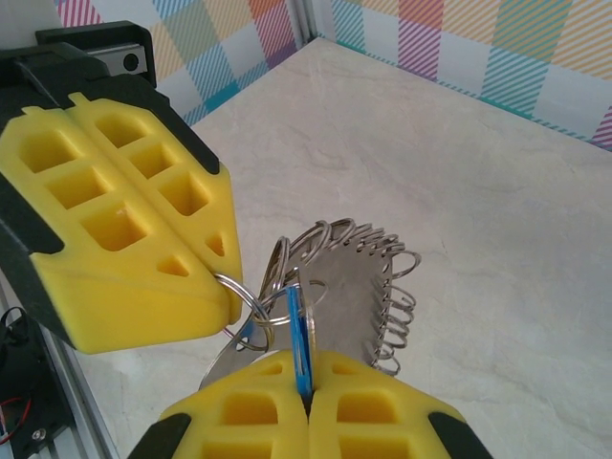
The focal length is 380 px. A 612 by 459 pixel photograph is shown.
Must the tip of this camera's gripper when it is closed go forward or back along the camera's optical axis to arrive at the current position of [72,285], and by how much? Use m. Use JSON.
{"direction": "back", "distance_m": 0.019}

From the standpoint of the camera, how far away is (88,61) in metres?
0.106

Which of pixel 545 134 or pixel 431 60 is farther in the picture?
pixel 431 60

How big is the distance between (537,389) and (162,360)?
422mm

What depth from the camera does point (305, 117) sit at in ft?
2.207

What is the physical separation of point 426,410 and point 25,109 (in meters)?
0.111

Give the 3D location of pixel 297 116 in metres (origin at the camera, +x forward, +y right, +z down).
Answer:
(0.679, -0.007, -0.207)

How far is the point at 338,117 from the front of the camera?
0.654 meters

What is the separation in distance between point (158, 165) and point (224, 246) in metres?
0.030

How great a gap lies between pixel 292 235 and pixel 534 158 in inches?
13.96

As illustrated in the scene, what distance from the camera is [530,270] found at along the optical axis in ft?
1.426

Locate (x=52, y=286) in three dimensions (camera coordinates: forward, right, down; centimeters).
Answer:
(7.3, -4.9, 1.1)

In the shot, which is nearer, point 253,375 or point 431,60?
point 253,375

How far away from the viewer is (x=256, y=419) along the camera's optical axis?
7.3 cm

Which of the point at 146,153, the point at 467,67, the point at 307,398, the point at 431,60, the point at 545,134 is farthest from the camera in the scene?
the point at 431,60

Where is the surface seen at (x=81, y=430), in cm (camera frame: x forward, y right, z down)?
(44.1, -26.1, 23.7)

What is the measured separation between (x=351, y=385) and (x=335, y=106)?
652 millimetres

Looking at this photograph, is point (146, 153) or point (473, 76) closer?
point (146, 153)

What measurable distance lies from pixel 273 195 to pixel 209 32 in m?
0.378

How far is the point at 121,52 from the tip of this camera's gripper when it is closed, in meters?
0.124

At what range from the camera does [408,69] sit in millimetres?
701

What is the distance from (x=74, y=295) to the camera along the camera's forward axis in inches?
2.94

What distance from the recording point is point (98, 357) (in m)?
0.492

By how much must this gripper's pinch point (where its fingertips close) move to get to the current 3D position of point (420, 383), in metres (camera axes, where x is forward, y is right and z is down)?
(0.303, 0.124, 0.127)

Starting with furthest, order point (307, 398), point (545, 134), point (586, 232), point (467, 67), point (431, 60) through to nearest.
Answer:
point (431, 60) > point (467, 67) > point (545, 134) > point (586, 232) > point (307, 398)

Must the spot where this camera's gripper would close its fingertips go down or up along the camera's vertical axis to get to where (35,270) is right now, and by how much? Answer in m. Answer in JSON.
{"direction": "up", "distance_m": 0.027}

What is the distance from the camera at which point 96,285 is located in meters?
0.074
